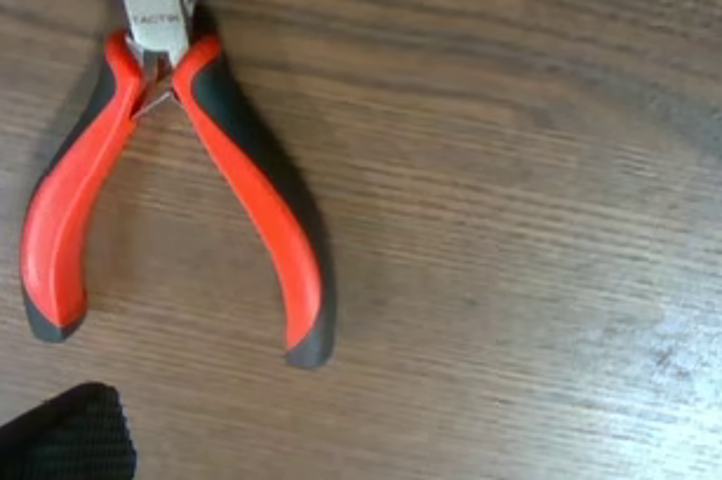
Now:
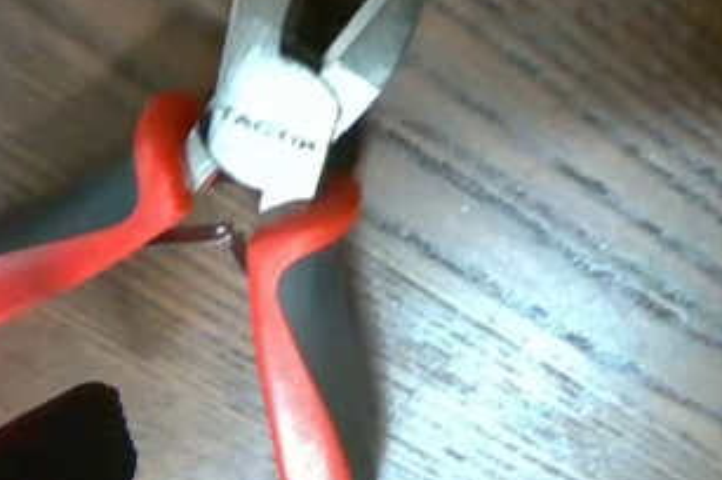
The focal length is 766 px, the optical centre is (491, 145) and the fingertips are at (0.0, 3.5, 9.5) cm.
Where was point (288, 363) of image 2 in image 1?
[220, 142]
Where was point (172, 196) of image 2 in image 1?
[132, 73]
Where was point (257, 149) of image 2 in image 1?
[154, 31]
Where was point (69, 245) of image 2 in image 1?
[99, 121]
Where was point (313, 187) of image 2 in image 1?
[187, 38]
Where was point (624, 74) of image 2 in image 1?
out of view
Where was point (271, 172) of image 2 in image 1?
[166, 41]
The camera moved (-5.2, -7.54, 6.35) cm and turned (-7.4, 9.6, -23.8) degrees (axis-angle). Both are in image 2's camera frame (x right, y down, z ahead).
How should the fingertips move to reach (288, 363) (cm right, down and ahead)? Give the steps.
Same point in image 1: (220, 142)
Lens distortion: small
Without the rotation = (220, 142) rotated by (7.4, -9.6, 23.8) degrees = (111, -107)
Disparity in y = -107 - 363 = -470 px
Pixels from centre = -107 - 145 = -252 px
Depth = (focal length * move down - pixels from centre * move ahead) / disparity = (766 * (-7.54) - (-252) * 6.35) / (-470) = (-5775.64 - (-1600.2)) / (-470) = -4175.44 / (-470) = 8.9 cm
Right of the camera = (x - centre x) * depth / focal length = (288 - 491) * 8.9 / 766 = -2.4 cm
Down from the camera = (y - centre y) * depth / focal length = (363 - 145) * 8.9 / 766 = 2.5 cm
From the fingertips = (right, down, depth) - fingertips = (-2.4, 2.5, 8.9) - (0.0, 3.5, 9.5) = (-2.4, -1.0, -0.6) cm
Is that point where the fingertips would close? maybe
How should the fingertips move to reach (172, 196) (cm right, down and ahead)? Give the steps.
Same point in image 1: (132, 73)
Lens distortion: small
Without the rotation = (132, 73) rotated by (7.4, -9.6, 23.8) degrees = (40, -226)
Disparity in y = -226 - 196 = -422 px
Pixels from centre = -226 - 145 = -371 px
Depth = (focal length * move down - pixels from centre * move ahead) / disparity = (766 * (-7.54) - (-371) * 6.35) / (-422) = (-5775.64 - (-2355.85)) / (-422) = -3419.79 / (-422) = 8.1 cm
Right of the camera = (x - centre x) * depth / focal length = (172 - 491) * 8.1 / 766 = -3.4 cm
Down from the camera = (y - centre y) * depth / focal length = (196 - 145) * 8.1 / 766 = 0.5 cm
From the fingertips = (right, down, depth) - fingertips = (-3.4, 0.5, 8.1) - (0.0, 3.5, 9.5) = (-3.4, -3.0, -1.4) cm
Is that point where the fingertips would close? no
